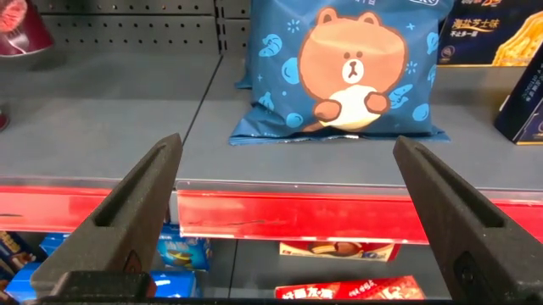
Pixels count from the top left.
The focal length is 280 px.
Which of the blue snack bag at x=340, y=69 and the spot at pixel x=464, y=91 is at the front, depth-wise?
a) the blue snack bag at x=340, y=69 b) the spot at pixel x=464, y=91
Answer: a
From where this photo was taken, how far away is the spot at pixel x=313, y=190?
a) 23.2 centimeters b) 40.7 centimeters
Answer: a
How far from the camera would you say the spot at pixel x=493, y=246 is?
a) 7.1 centimeters b) 28.1 centimeters c) 14.1 centimeters d) 56.1 centimeters
Answer: a
How far does the camera sit from the spot at pixel x=131, y=209?
a) 8.0 centimeters b) 5.2 centimeters
Answer: a
